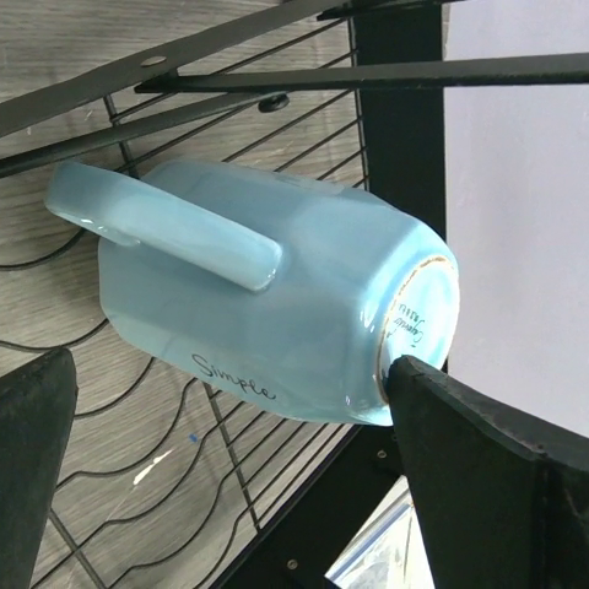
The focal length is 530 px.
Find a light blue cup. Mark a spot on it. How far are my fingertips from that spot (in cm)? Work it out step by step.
Where the fingertips would meet: pixel (229, 365), depth ≈ 14.9 cm
Light blue cup: pixel (277, 282), depth ≈ 14.2 cm
Ahead = object depth - fingertip depth = 14.2 - 14.9 = -0.7 cm
Right of the fingertips ≈ 1.3 cm
Down from the fingertips ≈ -2.3 cm
Total distance = sqrt(ahead^2 + right^2 + down^2) = sqrt((-0.7)^2 + 1.3^2 + (-2.3)^2) = 2.7 cm
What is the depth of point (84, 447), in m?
0.249
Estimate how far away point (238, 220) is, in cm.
15.7
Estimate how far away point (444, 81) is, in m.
0.101
